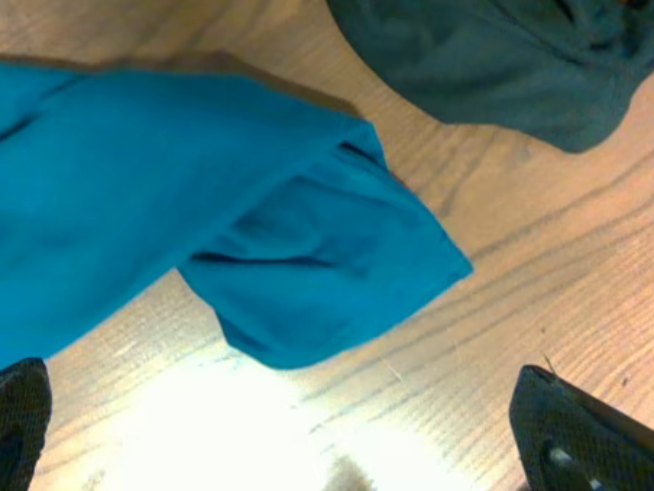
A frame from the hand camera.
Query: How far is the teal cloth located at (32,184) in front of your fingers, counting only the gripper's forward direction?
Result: The gripper's remaining advance to be level with the teal cloth located at (32,184) is 18.9 cm.
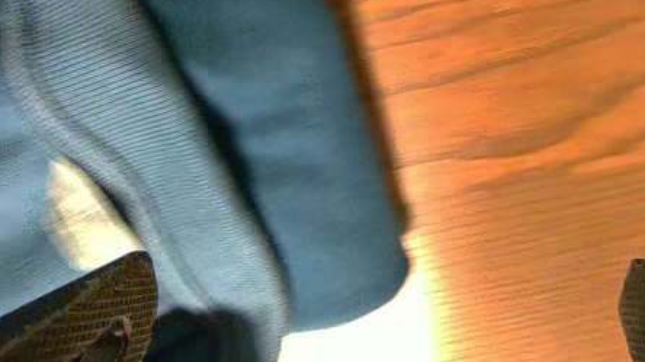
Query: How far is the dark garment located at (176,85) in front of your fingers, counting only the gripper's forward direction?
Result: The gripper's remaining advance to be level with the dark garment located at (176,85) is 5.3 cm.
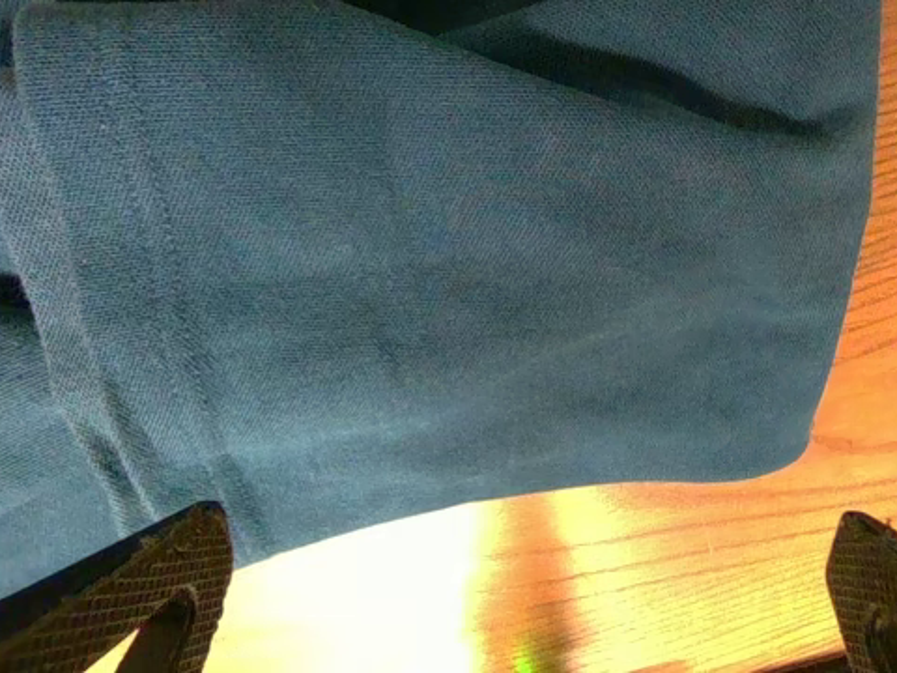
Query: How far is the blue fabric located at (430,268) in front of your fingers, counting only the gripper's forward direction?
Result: The gripper's remaining advance to be level with the blue fabric located at (430,268) is 9.3 cm.
